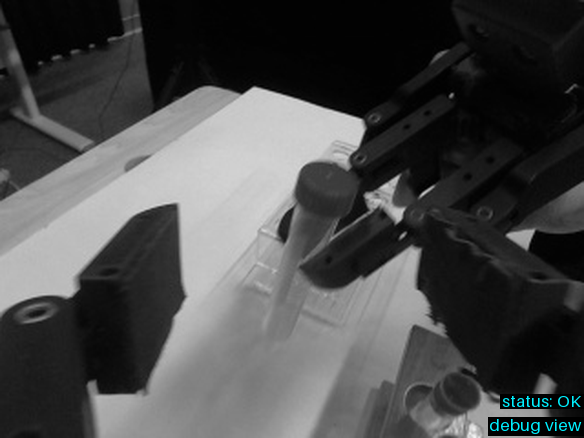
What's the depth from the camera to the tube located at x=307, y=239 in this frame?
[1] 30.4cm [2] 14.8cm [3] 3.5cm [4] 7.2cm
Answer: 2
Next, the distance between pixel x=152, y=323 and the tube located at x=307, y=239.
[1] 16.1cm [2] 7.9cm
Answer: 2
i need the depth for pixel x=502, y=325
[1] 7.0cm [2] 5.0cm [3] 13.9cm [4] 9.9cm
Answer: 1
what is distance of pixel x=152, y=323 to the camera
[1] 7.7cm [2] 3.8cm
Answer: 1
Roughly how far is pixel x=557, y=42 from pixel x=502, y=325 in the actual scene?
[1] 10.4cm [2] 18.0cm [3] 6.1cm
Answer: 1
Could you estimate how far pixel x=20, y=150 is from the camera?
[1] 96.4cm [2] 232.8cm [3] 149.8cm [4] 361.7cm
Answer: 3
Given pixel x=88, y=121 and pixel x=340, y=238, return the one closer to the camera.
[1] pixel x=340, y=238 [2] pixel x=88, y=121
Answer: 1
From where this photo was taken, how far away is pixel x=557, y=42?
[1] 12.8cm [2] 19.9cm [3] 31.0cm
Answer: 1
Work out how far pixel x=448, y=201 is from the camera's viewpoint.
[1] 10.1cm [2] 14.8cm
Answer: 2
